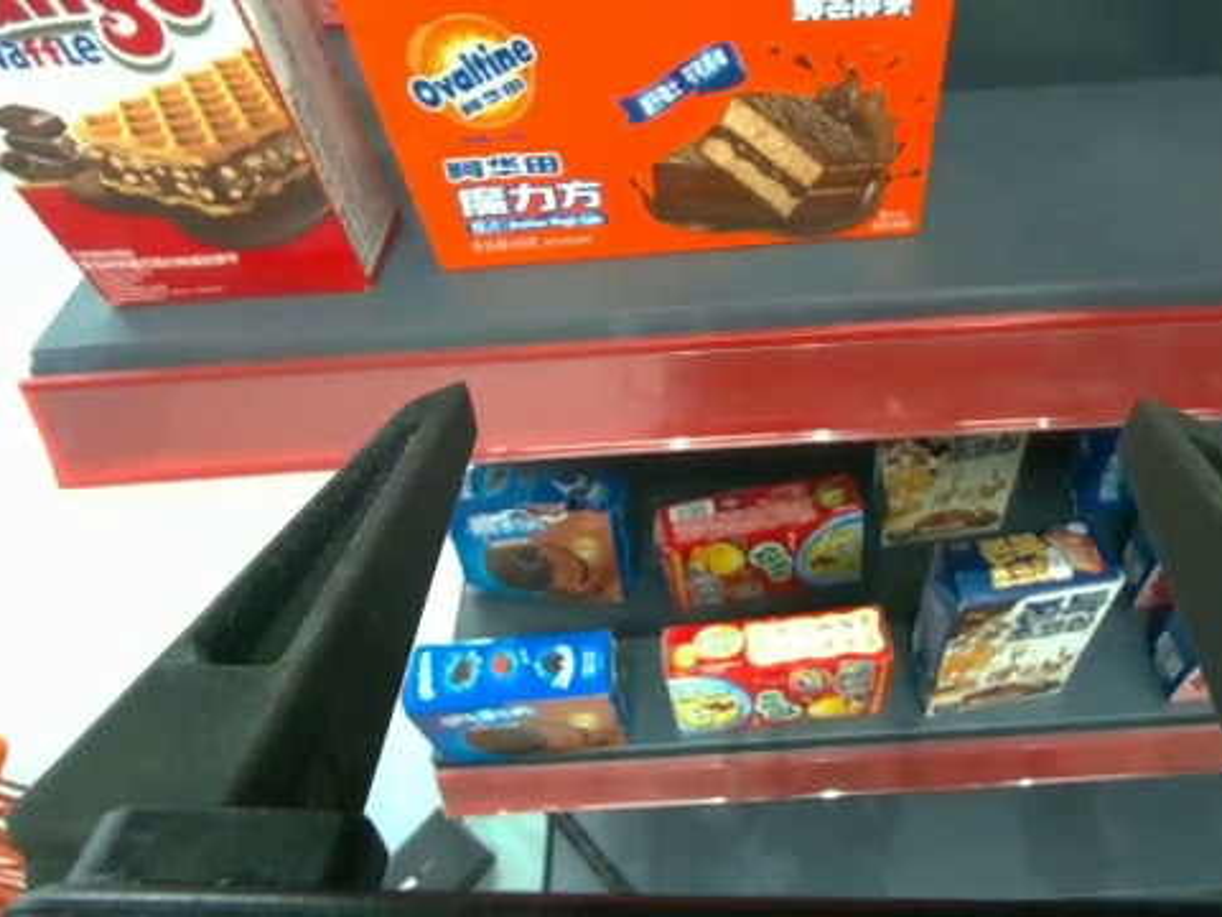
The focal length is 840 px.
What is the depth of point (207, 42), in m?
0.222
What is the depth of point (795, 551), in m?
0.600
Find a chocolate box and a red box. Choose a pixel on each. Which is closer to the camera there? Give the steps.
Chocolate box: pixel (166, 131), depth ≈ 24.1 cm
Red box: pixel (800, 666), depth ≈ 55.6 cm
Comparison: 24.1 < 55.6
Closer to the camera: chocolate box
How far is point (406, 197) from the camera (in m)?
0.311
